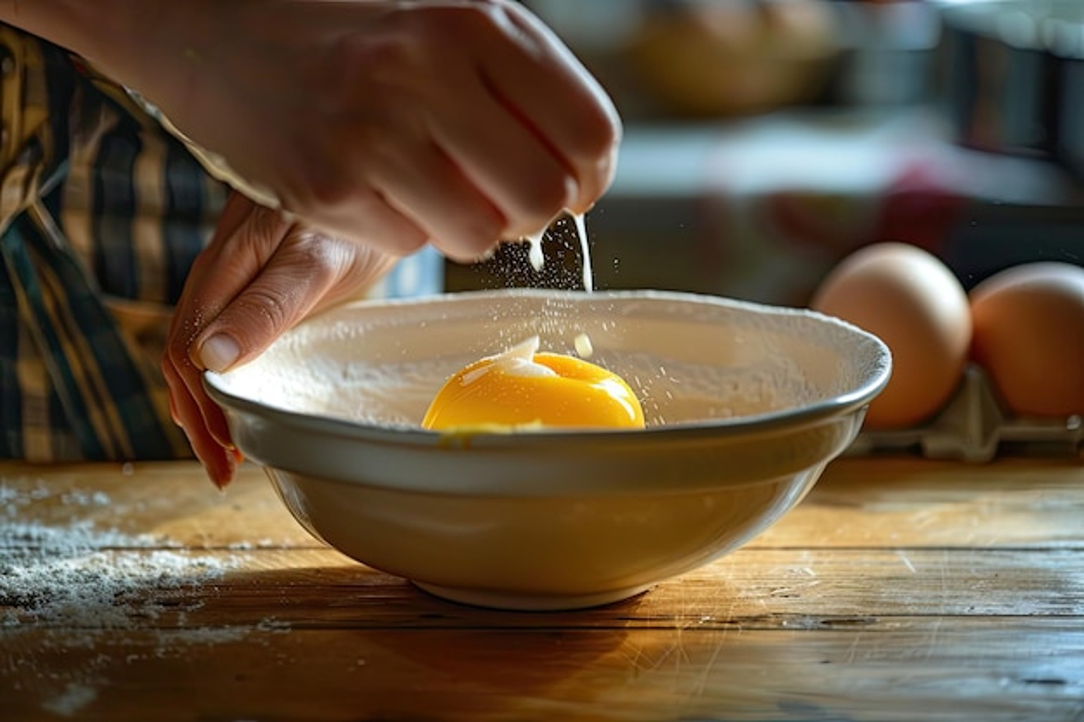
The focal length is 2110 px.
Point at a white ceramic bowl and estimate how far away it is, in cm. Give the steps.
Position in the image: (549, 483)
Edge pixels: (248, 452), (861, 421)
Apparent size = sqrt((861 - 248)**2 + (452 - 421)**2) = 614 px
True size ~ 15.0 cm
Depth = focal length * true size / apparent size = 2110 * 15.0 / 614 = 51.5 cm
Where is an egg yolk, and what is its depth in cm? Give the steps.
Position in the image: (532, 395)
Edge pixels: (433, 399), (634, 395)
Apparent size = sqrt((634 - 433)**2 + (399 - 395)**2) = 201 px
True size ~ 5.2 cm
Depth = focal length * true size / apparent size = 2110 * 5.2 / 201 = 54.6 cm
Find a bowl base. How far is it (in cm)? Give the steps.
Position in the image: (530, 598)
Edge pixels: (411, 582), (653, 586)
Apparent size = sqrt((653 - 411)**2 + (586 - 582)**2) = 242 px
True size ~ 6.2 cm
Depth = focal length * true size / apparent size = 2110 * 6.2 / 242 = 54.1 cm
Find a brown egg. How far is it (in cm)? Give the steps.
Position in the image: (904, 326)
Edge pixels: (873, 244), (935, 412)
Apparent size = sqrt((935 - 873)**2 + (412 - 244)**2) = 179 px
True size ~ 6.3 cm
Depth = focal length * true size / apparent size = 2110 * 6.3 / 179 = 74.3 cm
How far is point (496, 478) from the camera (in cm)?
48.8
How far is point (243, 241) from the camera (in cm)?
63.1
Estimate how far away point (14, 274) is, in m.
0.77
